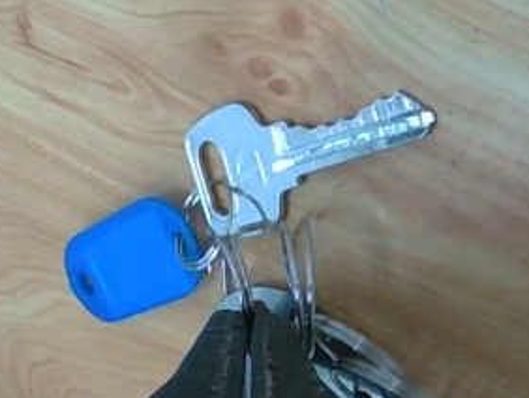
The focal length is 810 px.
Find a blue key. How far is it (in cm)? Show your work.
Location: (132, 276)
Opposite edges: (115, 212), (149, 308)
Apparent span = sqrt((149 - 115)^2 + (308 - 212)^2) = 102 px
Actual span: about 2.1 cm
Depth = focal length * actual span / apparent span = 810 * 2.1 / 102 = 16.7 cm
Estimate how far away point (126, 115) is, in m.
0.17
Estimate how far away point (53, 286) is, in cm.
20.5
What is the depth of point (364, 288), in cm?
14.1
